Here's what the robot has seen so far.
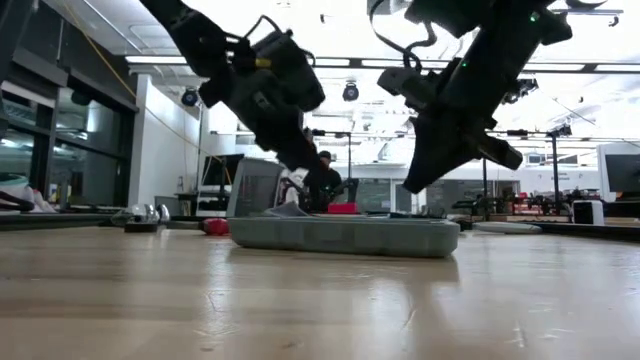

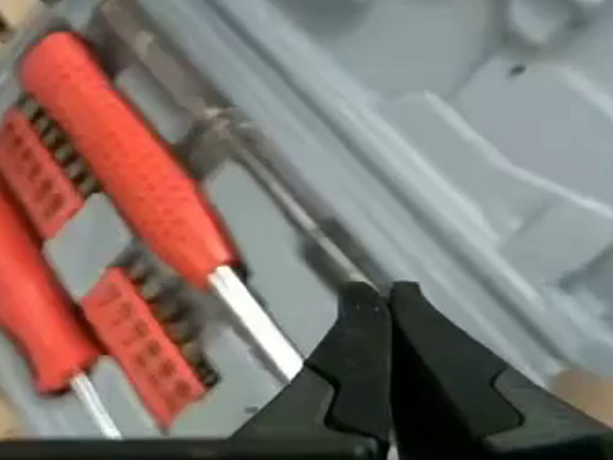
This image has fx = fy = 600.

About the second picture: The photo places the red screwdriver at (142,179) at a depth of 16.9 cm.
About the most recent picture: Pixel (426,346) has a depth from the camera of 7.9 cm.
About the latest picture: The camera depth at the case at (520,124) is 15.4 cm.
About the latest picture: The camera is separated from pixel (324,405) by 6.4 cm.
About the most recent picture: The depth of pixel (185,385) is 16.2 cm.
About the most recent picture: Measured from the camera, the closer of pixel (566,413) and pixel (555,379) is pixel (566,413).
